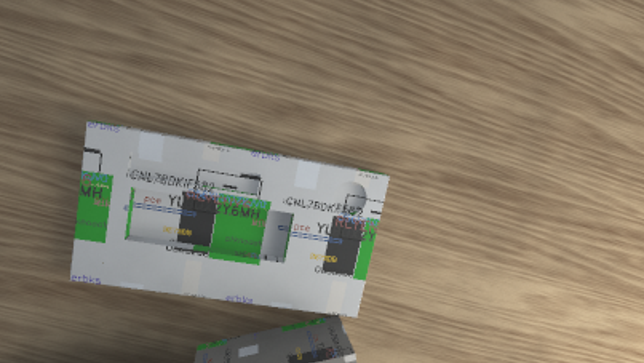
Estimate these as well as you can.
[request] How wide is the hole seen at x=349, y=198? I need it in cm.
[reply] 2.4 centimetres
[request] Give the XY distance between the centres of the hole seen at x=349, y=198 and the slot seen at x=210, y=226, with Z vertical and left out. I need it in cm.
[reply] 9.8 centimetres
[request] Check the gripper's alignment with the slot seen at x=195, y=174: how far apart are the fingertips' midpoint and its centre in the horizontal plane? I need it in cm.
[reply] 6.4 centimetres
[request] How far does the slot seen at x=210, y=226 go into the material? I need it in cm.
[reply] 1.1 centimetres
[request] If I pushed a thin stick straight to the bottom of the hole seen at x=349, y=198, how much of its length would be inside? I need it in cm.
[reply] 0.5 centimetres
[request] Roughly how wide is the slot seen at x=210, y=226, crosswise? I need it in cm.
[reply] 3.6 centimetres
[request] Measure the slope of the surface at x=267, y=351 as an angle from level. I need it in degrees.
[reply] 90°
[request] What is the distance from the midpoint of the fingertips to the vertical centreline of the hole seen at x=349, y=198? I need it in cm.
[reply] 5.9 centimetres
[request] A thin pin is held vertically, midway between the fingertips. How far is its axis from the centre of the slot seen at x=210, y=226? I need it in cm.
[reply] 4.1 centimetres
